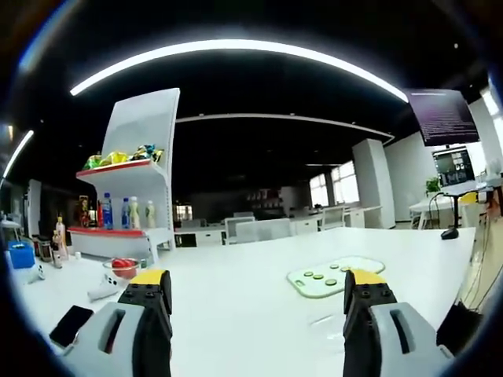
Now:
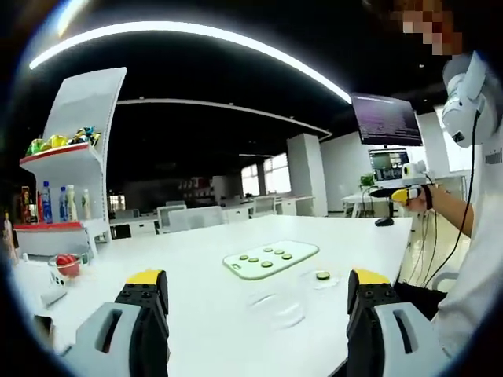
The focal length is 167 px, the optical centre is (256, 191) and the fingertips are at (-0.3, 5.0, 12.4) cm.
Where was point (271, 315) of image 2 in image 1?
[329, 336]
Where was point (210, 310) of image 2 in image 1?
[264, 327]
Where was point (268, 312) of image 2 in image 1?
[326, 333]
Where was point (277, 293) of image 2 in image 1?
[339, 313]
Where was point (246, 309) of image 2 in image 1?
[303, 328]
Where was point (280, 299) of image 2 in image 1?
[339, 321]
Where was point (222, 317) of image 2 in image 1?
[276, 335]
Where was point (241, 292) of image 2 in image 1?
[301, 310]
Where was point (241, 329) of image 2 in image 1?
[293, 349]
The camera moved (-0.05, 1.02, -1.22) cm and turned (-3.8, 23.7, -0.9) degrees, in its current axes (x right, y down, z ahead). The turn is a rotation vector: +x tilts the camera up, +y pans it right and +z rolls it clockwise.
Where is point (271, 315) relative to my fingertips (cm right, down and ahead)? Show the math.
Match in image 1: (329, 336)
Lens distortion: too large to triangulate
Estimated depth: about 22.2 cm
Right of the camera: about 2.6 cm
Down from the camera: about 20.8 cm
Offset = (right, down, depth) - fingertips = (2.6, 20.8, 22.2) - (-0.3, 5.0, 12.4) = (2.9, 15.8, 9.8) cm
Between the fingers? no
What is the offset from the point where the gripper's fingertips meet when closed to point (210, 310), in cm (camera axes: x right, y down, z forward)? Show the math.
Match in image 1: (264, 327)
Lens distortion: too large to triangulate
Estimated depth: about 24.2 cm
Right of the camera: about -8.6 cm
Down from the camera: about 22.1 cm
Offset = (right, down, depth) - fingertips = (-8.6, 22.1, 24.2) - (-0.3, 5.0, 12.4) = (-8.3, 17.1, 11.8) cm
Between the fingers? no
